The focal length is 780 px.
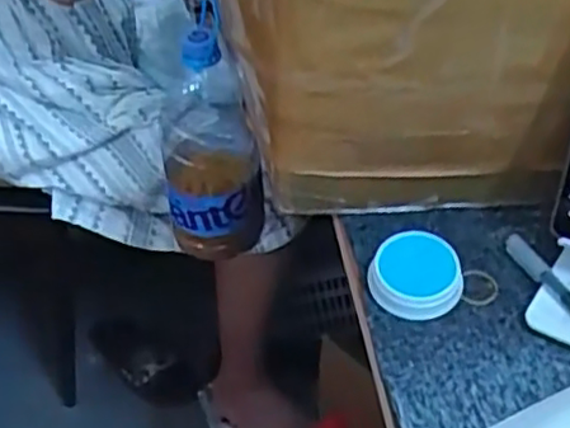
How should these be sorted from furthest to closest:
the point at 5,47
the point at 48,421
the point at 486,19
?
the point at 48,421
the point at 5,47
the point at 486,19

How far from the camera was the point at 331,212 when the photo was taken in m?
0.59

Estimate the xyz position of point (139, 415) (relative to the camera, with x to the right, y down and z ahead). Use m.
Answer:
(-0.239, 0.332, 1.321)

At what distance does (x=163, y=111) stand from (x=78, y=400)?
561mm

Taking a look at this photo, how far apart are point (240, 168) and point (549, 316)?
1.343ft

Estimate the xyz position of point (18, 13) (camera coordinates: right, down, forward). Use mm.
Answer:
(-351, -265, 1038)

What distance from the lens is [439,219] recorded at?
595 millimetres

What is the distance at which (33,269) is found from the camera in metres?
1.25

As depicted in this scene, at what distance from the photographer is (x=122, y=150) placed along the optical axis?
3.380ft

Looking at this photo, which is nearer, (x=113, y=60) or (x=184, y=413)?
(x=113, y=60)

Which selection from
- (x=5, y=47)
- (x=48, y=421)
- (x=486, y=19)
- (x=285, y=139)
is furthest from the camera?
(x=48, y=421)

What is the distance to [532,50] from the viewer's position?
500 millimetres

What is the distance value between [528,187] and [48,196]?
670 mm

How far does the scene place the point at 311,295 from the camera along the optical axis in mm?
1288

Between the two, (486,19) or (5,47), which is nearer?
(486,19)

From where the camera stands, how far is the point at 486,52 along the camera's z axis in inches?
19.72

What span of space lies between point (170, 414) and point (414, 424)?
94.0 centimetres

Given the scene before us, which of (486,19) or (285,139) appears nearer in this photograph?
(486,19)

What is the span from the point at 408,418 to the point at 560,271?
0.17 meters

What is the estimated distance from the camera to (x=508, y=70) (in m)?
0.51

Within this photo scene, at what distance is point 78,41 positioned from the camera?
107.2cm

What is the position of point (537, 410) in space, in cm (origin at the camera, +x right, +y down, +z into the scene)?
(14.4, 11.2, 44.1)

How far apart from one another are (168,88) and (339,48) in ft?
1.90
